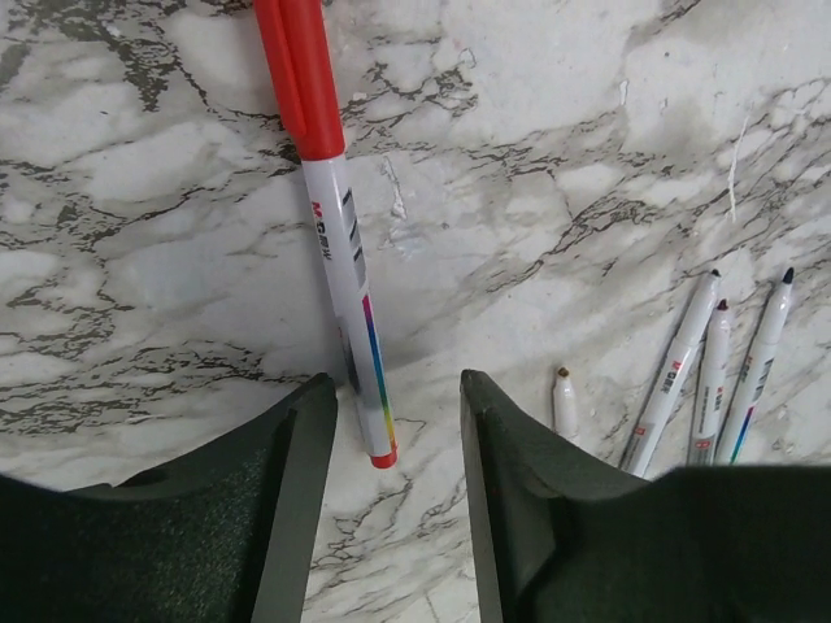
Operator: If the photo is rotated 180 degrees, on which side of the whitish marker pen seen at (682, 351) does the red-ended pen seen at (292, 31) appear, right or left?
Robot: right
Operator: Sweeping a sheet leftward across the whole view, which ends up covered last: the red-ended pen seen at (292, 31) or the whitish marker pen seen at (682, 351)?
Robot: the red-ended pen
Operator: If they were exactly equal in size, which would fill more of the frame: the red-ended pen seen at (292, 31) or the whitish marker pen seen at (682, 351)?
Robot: the red-ended pen
